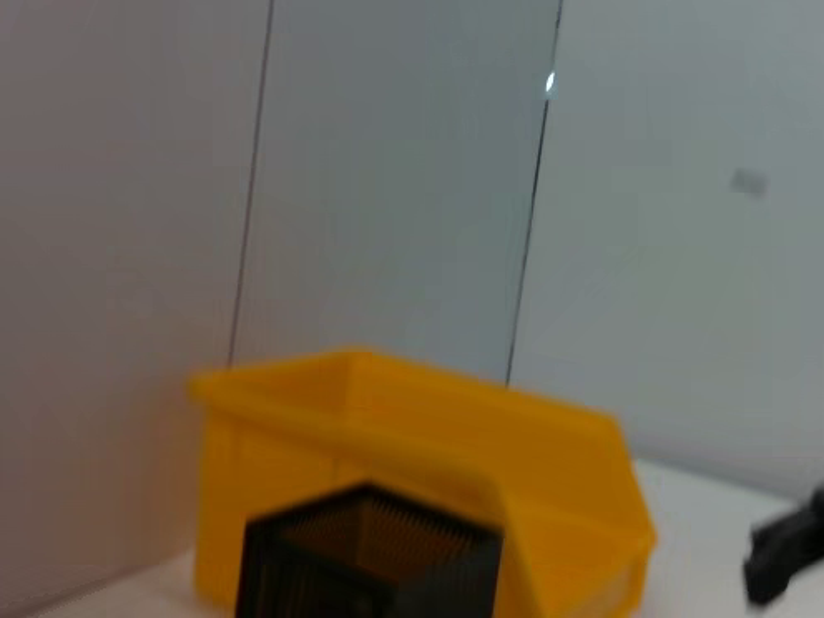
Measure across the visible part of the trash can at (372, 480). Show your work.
Physical size ≈ 23.3 cm
Endpoints: (201, 474), (638, 491)
Size in the image = √((638 − 201)² + (491 − 474)²) = 437 px
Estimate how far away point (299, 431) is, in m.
0.497
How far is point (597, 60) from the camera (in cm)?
94.8
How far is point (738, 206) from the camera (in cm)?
90.5
